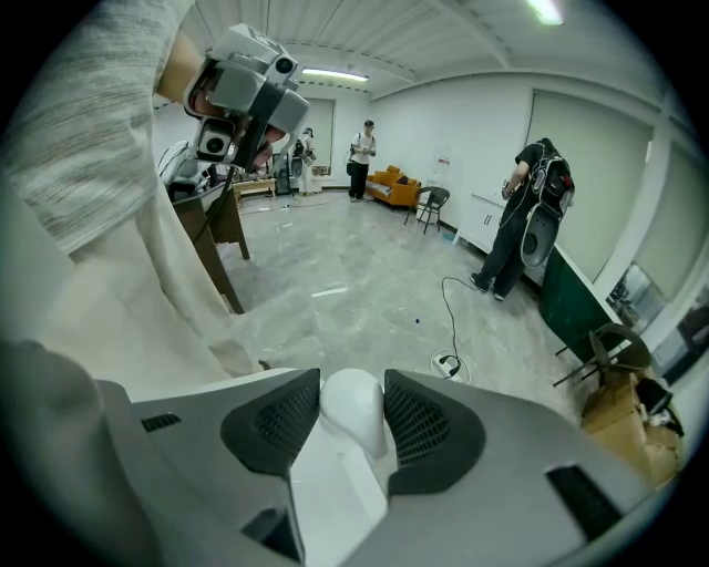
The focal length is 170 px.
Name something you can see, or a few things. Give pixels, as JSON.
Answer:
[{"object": "white bottle", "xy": [355, 412]}]

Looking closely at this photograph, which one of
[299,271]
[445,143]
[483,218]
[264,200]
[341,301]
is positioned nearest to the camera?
[341,301]

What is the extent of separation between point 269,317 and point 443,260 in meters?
1.804

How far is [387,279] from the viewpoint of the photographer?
4.573 feet

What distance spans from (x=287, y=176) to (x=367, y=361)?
169.96 inches

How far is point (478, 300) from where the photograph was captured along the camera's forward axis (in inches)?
49.81

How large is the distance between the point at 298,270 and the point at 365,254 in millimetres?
693

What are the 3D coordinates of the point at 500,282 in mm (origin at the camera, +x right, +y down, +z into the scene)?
(1432, -34, 1266)

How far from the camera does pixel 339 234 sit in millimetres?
2025

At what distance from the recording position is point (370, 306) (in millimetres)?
1158

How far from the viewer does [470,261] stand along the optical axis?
70.25 inches

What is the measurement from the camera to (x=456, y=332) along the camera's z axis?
1009mm

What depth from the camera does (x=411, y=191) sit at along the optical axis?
9.323 feet

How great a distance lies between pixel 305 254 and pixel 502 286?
193.7cm

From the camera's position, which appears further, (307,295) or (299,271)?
(299,271)

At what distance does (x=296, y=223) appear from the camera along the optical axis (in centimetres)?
225.4

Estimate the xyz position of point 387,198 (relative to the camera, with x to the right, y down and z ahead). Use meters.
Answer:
(0.745, -1.692, 2.971)

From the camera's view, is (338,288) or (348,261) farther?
(348,261)
